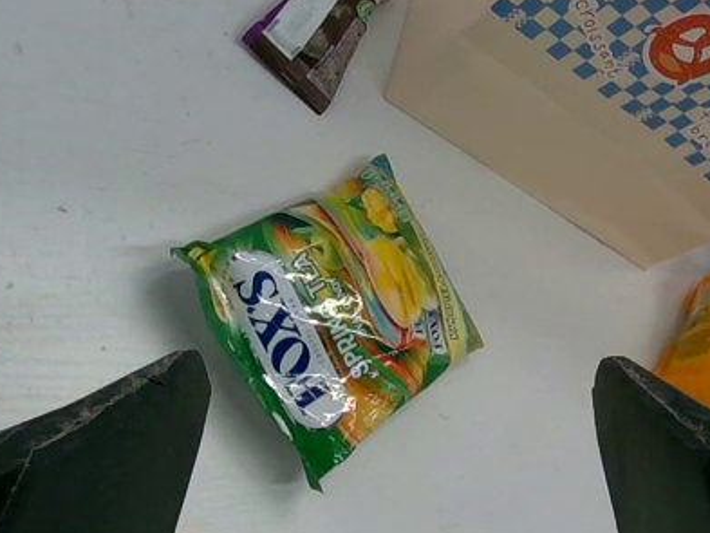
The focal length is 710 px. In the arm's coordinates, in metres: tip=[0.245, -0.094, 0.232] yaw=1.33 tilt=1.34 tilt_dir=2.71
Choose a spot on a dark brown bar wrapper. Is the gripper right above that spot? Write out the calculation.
Dark brown bar wrapper: at (318, 0)
Spot straight below the gripper: (104, 477)
Error right in the image ≈ 0.067 m
Error up in the image ≈ 0.282 m
Image right, in the arm's axes = (cos(yaw), sin(yaw)) = (cos(1.33), sin(1.33)) = (0.238, 0.971)
Image up, in the arm's axes = (-sin(yaw), cos(yaw)) = (-0.971, 0.238)
Move = error right · image right + error up · image up = 0.067 · (0.238, 0.971) + 0.282 · (-0.971, 0.238) = (-0.258, 0.132) m
Goal = tip + move = (0.245, -0.094) + (-0.258, 0.132) = (-0.013, 0.038) m
Length of the move = √((-0.258)² + 0.132²) = 0.290 m
Lined up (within 0.02 m)? 0.290 ≥ 0.02, so no
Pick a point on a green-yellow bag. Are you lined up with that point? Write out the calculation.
Green-yellow bag: at (333, 311)
Spot straight below the gripper: (104, 477)
Error right in the image ≈ 0.090 m
Error up in the image ≈ 0.089 m
Image right, in the arm's axes = (cos(yaw), sin(yaw)) = (cos(1.33), sin(1.33)) = (0.238, 0.971)
Image up, in the arm's axes = (-sin(yaw), cos(yaw)) = (-0.971, 0.238)
Move = error right · image right + error up · image up = 0.090 · (0.238, 0.971) + 0.089 · (-0.971, 0.238) = (-0.065, 0.109) m
Goal = tip + move = (0.245, -0.094) + (-0.065, 0.109) = (0.180, 0.015) m
Length of the move = √((-0.065)² + 0.109²) = 0.127 m
Lined up (within 0.02 m)? 0.127 ≥ 0.02, so no
